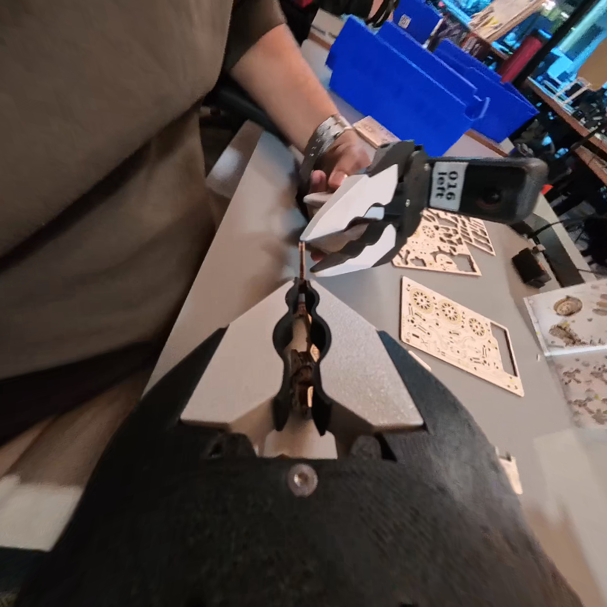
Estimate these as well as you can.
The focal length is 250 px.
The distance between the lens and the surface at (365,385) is 2.9 inches.
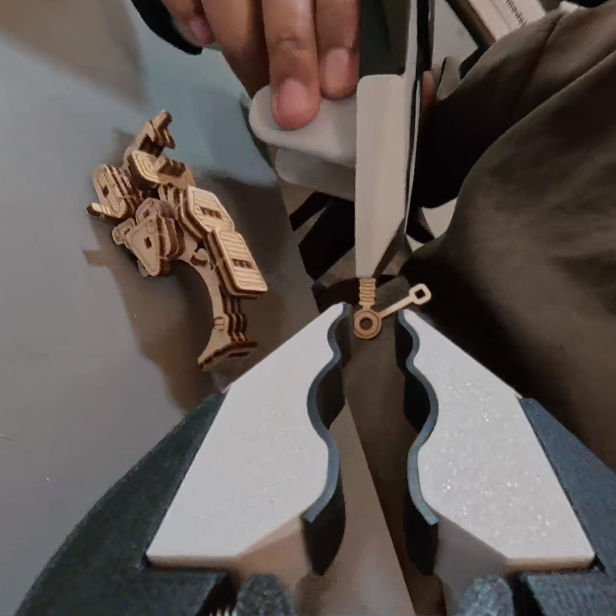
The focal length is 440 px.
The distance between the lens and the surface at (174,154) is 9.5 inches.
